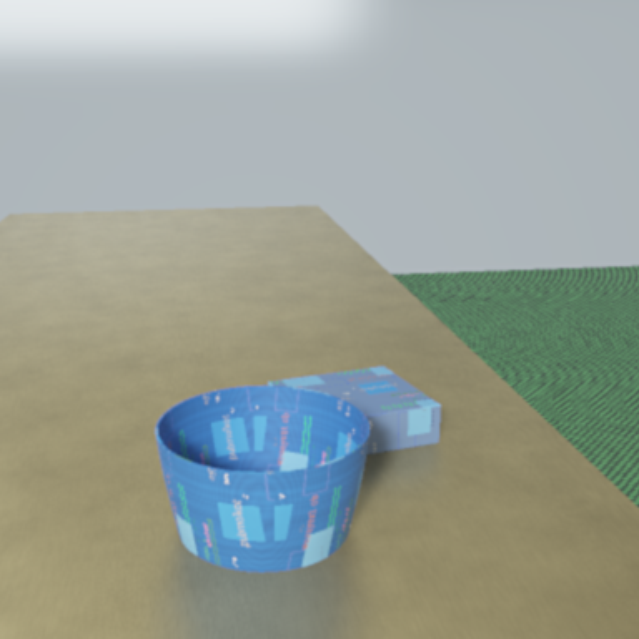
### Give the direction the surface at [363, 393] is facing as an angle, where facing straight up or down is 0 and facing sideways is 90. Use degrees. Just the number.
0

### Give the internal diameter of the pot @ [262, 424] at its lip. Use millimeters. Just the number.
128

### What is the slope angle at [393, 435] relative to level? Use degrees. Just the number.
90

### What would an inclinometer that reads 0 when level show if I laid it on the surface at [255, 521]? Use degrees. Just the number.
81

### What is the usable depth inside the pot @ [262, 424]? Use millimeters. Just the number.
61

